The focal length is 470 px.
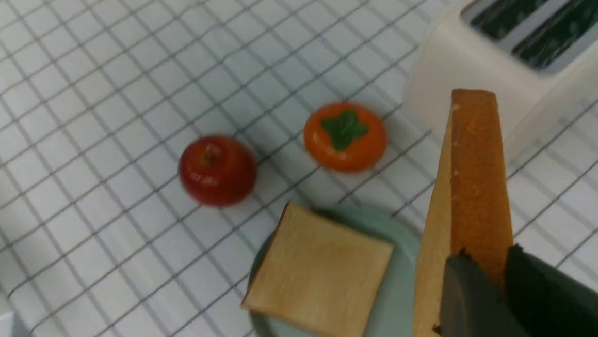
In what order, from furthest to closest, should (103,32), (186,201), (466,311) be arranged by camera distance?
(103,32), (186,201), (466,311)

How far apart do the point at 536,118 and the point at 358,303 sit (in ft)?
0.728

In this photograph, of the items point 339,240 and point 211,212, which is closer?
point 339,240

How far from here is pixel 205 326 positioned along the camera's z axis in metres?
0.468

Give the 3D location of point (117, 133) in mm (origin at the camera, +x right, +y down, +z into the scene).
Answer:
(-219, -43, 571)

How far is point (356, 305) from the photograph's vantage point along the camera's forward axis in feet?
1.386

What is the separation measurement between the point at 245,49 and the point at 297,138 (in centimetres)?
14.9

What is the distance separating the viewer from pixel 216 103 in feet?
1.891

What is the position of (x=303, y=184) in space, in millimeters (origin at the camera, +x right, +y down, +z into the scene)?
(5, 18, 520)

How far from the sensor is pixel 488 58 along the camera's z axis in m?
0.382

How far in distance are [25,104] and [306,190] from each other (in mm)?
378

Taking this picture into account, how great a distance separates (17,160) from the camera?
56.7cm

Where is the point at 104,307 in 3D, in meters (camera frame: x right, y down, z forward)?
(-0.200, 0.143, 0.486)

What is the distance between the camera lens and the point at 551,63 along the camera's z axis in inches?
14.71

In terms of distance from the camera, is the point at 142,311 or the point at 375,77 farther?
the point at 375,77

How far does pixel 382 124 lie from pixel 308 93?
11.7cm

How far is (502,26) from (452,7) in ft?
0.146

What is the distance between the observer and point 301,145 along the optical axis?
1.776ft

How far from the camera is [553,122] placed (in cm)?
47.8

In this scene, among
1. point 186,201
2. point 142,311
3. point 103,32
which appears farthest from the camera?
point 103,32

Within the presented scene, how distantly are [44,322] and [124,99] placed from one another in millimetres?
269

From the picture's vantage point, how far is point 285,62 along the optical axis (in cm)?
59.3

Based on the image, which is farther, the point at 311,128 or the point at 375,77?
the point at 375,77
